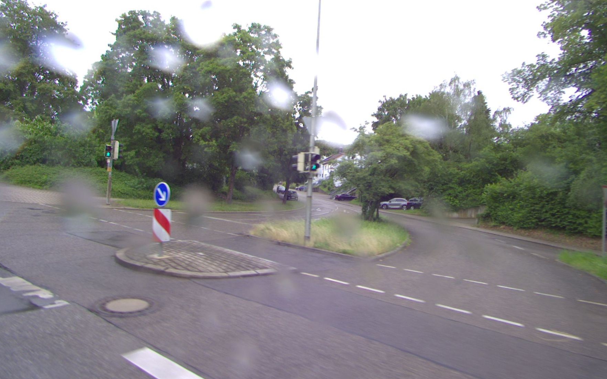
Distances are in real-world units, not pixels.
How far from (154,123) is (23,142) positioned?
7.85 m

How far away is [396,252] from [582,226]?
16.1 metres

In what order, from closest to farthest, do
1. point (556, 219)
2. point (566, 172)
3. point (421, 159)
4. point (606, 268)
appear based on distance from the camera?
1. point (606, 268)
2. point (421, 159)
3. point (556, 219)
4. point (566, 172)

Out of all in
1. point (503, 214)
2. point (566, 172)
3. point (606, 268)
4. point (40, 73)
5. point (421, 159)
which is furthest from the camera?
point (40, 73)

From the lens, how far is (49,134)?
2229 cm

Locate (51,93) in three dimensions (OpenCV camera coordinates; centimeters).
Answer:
(-1961, -721, 2705)

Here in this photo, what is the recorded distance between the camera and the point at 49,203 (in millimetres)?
14967

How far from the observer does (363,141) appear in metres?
17.9

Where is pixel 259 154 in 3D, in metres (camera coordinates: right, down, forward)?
(-3.39, -2.55, 26.41)

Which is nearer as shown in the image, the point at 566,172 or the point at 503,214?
the point at 566,172

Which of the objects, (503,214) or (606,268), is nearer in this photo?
(606,268)

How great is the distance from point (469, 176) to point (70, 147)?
1357 inches

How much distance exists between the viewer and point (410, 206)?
1636 inches

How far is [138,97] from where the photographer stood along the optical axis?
24.6 meters

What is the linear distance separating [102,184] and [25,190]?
3960mm

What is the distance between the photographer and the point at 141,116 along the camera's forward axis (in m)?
23.8

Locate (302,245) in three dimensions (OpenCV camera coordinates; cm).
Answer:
(-3, 170, 1055)

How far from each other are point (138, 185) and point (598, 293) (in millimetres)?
24605

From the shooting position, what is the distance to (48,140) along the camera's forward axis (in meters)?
21.6

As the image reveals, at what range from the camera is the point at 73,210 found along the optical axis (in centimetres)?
1328

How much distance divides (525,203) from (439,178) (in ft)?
36.8

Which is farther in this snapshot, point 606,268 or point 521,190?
point 521,190

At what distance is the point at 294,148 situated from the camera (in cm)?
3485
